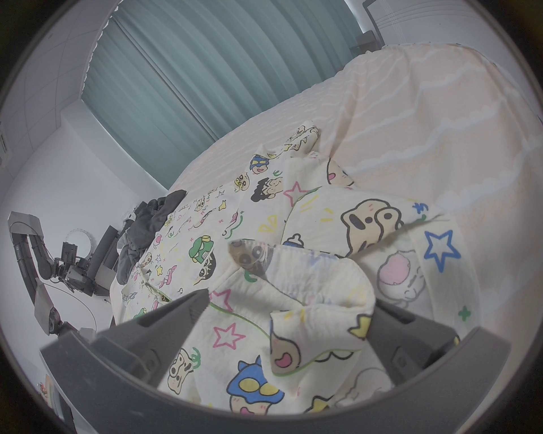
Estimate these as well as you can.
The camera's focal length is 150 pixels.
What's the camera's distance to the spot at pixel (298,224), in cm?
Estimated at 11.8 cm.

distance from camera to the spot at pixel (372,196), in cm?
Roughly 9.1 cm from the viewpoint.

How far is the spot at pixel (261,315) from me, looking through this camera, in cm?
10.4 cm, roughly.

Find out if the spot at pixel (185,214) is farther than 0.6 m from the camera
No.

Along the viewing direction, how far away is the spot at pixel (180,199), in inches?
20.5 in or so.

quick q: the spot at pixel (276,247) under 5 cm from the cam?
No.

